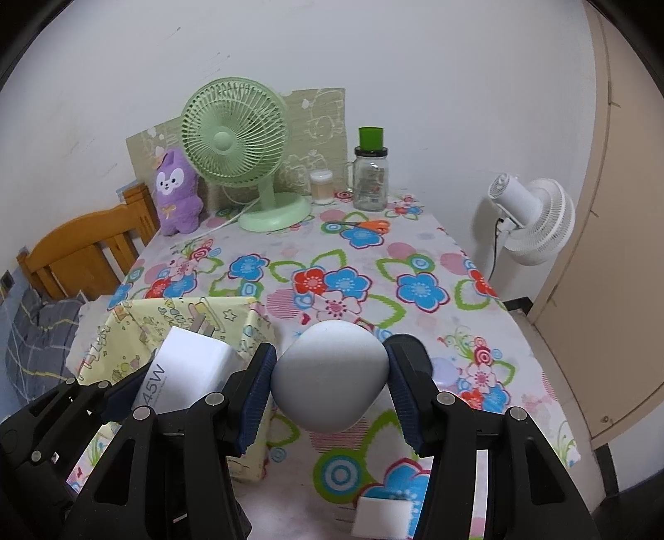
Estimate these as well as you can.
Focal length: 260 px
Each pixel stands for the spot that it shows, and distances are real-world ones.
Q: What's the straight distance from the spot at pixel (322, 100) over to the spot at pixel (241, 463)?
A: That's roughly 66.7 centimetres.
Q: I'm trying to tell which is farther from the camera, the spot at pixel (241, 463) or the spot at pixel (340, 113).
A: Looks like the spot at pixel (340, 113).
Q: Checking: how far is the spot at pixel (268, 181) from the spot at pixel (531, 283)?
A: approx 131.6 centimetres
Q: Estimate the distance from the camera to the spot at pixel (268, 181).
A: It's roughly 50.4 centimetres from the lens.
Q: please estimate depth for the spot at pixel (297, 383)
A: The depth is 10.1 centimetres.
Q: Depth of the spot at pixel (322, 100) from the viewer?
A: I'd estimate 49.3 centimetres.
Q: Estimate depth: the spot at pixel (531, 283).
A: Around 103.2 centimetres.
